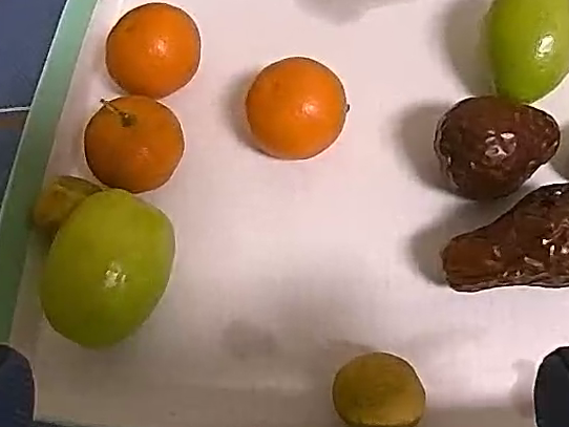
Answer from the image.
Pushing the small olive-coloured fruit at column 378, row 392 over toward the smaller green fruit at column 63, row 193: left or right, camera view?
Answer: Left.
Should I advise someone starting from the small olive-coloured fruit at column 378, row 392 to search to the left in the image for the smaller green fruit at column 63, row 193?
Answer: Yes.
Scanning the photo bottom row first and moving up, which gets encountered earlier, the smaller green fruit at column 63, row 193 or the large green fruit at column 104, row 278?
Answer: The large green fruit.
